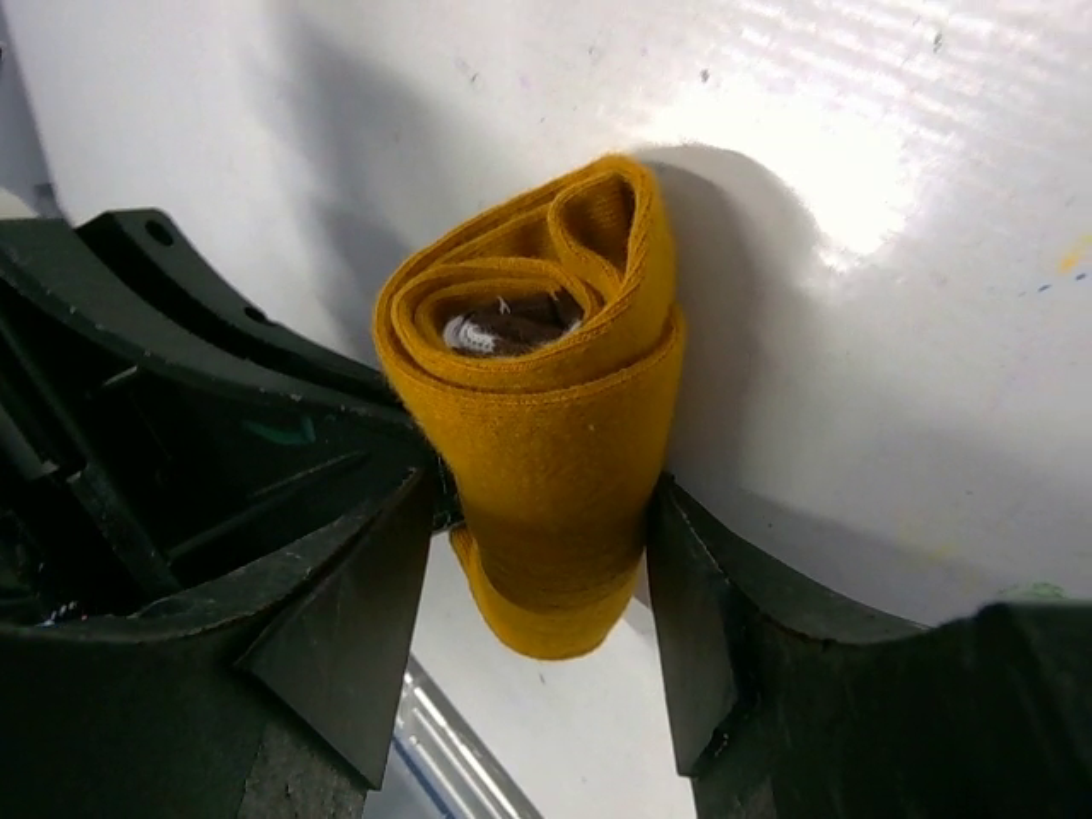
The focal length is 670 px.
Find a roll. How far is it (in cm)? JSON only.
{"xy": [546, 429], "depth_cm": 10.6}
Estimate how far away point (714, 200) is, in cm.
11.6
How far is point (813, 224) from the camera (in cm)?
10.6
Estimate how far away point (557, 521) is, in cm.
12.2
